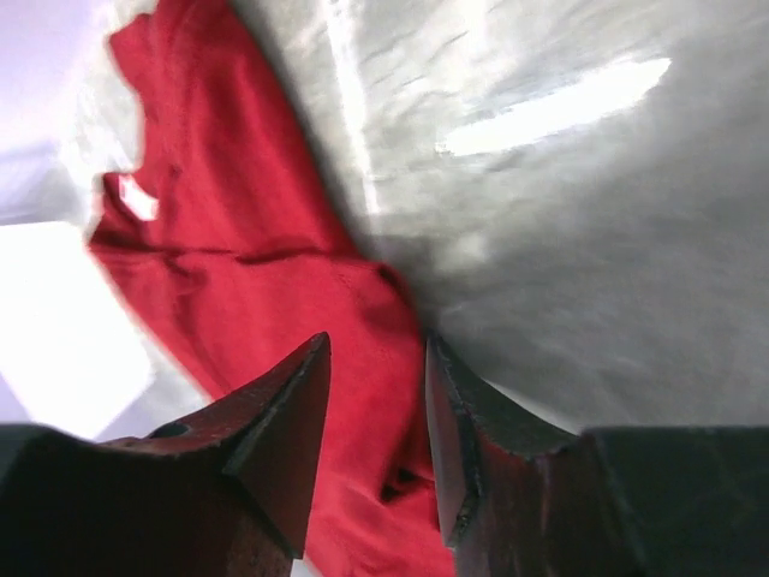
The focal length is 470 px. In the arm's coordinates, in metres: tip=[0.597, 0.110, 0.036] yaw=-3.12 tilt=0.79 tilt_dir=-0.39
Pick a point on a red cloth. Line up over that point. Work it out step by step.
Red cloth: pixel (246, 267)
Going straight down, the gripper lands at: (384, 339)
Offset right in the picture ≈ -0.069 m
Offset up in the picture ≈ 0.001 m
Picture right, in the arm's axes = (cos(yaw), sin(yaw)) = (cos(-3.12), sin(-3.12)) = (-1.000, -0.022)
Picture up, in the arm's axes = (-sin(yaw), cos(yaw)) = (0.022, -1.000)
Move = offset right × picture right + offset up × picture up = -0.069 × (-1.000, -0.022) + 0.001 × (0.022, -1.000) = (0.069, 0.001) m
Target = tip + move = (0.597, 0.110) + (0.069, 0.001) = (0.666, 0.111) m
Length of the move = √(0.069² + 0.001²) = 0.069 m
Already lined up (within 0.02 m)? 0.069 ≥ 0.02, so no
